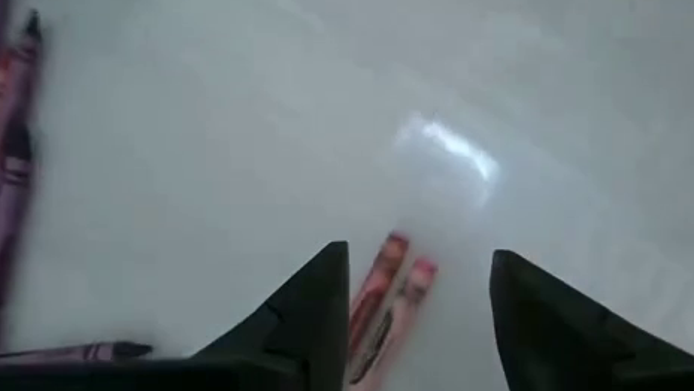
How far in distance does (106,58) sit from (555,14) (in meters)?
0.182

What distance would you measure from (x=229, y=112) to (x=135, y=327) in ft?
0.301

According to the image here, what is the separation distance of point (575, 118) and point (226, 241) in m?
0.137

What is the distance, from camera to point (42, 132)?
215 mm

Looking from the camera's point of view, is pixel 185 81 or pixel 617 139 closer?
pixel 617 139

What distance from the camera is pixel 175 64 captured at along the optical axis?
20.3cm

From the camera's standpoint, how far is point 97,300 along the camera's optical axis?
19.6 centimetres

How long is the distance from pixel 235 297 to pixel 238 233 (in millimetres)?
24

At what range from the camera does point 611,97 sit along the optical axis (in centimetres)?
16.3

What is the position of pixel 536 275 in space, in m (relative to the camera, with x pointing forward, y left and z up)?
(0.086, -0.035, -0.015)

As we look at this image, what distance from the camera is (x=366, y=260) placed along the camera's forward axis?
0.179 meters

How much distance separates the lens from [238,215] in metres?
0.191

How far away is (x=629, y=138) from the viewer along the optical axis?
0.526ft

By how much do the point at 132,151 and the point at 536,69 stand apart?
0.162 meters

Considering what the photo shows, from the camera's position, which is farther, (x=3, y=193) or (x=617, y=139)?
(x=3, y=193)

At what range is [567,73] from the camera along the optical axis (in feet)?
0.550

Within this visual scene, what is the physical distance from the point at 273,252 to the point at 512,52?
0.116 m

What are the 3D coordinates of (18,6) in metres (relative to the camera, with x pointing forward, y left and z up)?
(0.229, 0.151, 0.087)

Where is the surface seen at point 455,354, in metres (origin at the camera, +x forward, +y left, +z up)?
(0.170, -0.039, -0.056)

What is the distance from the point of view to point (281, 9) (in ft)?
0.649
